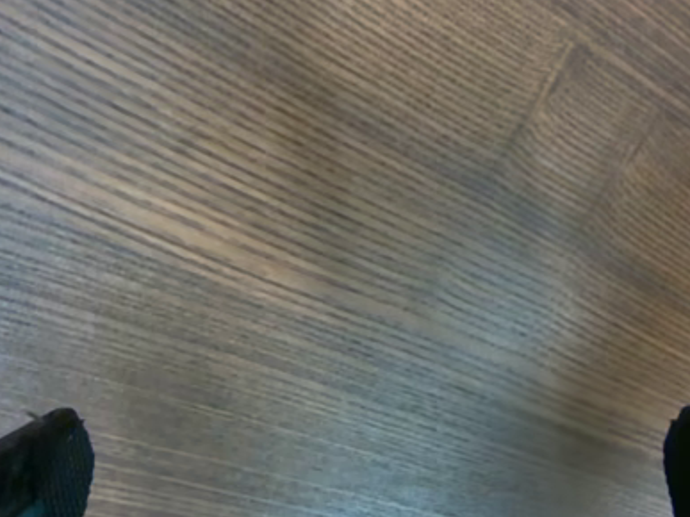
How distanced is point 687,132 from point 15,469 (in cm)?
18.7

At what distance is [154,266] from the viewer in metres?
0.146

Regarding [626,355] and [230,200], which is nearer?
[230,200]

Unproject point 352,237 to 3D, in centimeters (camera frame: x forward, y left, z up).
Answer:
(15.6, -0.2, 0.6)

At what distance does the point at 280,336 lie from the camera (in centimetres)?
16.0

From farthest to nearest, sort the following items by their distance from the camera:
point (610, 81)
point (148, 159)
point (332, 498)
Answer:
point (332, 498) > point (610, 81) > point (148, 159)

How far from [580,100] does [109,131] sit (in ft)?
0.407

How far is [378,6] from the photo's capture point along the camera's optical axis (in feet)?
0.455

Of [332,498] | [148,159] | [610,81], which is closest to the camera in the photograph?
[148,159]

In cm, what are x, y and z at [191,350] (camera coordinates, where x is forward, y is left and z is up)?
(15.6, 4.0, -2.4)

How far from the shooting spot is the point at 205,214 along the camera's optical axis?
0.477 ft

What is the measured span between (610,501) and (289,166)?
6.89 inches

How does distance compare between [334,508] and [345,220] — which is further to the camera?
[334,508]

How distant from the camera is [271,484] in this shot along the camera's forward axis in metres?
0.175

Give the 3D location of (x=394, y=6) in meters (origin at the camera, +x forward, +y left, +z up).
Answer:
(0.140, -0.012, 0.062)

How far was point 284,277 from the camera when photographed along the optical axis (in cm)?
15.5

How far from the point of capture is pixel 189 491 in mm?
169

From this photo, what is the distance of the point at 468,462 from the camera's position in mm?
190

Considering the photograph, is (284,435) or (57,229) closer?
(57,229)

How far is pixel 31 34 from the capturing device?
12.5cm

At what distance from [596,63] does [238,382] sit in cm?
13.4

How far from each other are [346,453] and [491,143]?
10.1 cm

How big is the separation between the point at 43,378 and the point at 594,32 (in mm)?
171
